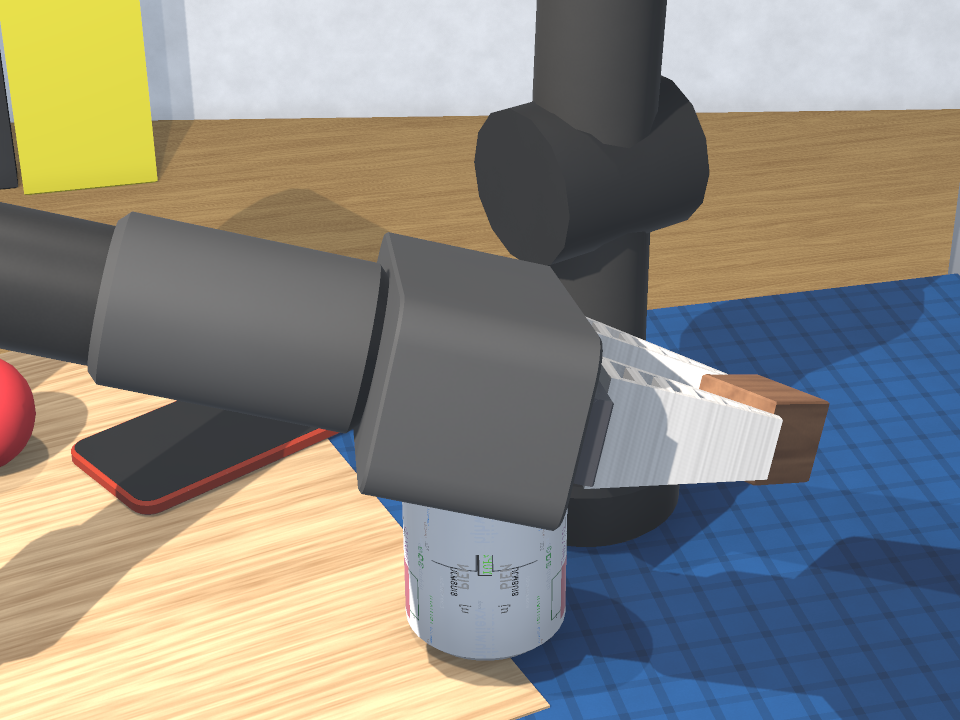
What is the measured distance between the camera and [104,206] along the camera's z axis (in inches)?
121.55

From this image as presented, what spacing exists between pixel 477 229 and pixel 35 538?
2.101m

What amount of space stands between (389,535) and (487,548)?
13.1cm

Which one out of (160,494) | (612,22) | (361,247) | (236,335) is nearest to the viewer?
(236,335)

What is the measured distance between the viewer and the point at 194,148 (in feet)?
10.780

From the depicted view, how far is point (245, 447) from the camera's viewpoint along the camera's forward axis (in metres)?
0.990

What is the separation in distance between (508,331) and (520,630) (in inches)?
14.90

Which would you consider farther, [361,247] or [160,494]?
[361,247]

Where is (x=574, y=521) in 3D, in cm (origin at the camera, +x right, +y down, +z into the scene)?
(4.5, 7.7, 91.6)

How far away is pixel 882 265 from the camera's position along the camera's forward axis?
2889mm

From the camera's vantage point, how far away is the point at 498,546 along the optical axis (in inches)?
32.03

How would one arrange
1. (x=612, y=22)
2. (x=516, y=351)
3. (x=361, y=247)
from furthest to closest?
(x=361, y=247)
(x=612, y=22)
(x=516, y=351)

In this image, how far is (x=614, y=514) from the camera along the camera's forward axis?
0.916 m

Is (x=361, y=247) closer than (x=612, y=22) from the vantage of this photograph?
No

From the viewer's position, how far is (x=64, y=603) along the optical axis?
0.890 meters

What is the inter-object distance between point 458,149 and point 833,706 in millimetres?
2509

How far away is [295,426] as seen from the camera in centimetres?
100.8

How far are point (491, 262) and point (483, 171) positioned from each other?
0.310 m

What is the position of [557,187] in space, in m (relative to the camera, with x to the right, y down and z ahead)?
(0.034, -0.075, 0.831)

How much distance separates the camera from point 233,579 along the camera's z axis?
90.5 cm

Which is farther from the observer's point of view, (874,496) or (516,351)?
(874,496)

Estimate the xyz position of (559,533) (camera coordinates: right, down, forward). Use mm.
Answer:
(35, 76, 834)

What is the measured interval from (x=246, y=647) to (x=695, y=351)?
35.2cm
